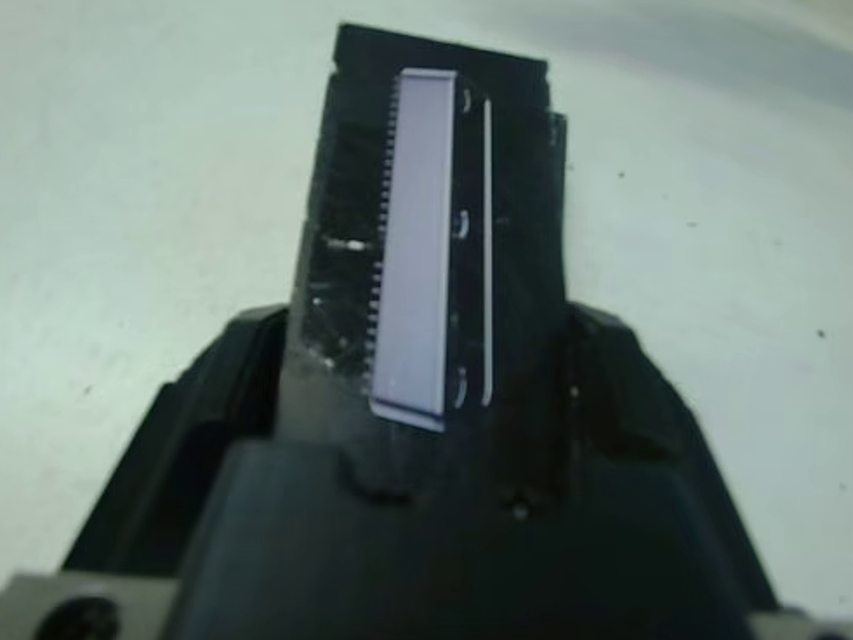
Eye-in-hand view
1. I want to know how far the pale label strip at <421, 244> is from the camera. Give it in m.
approximately 0.109 metres
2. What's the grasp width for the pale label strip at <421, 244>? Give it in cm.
approximately 1.4 centimetres
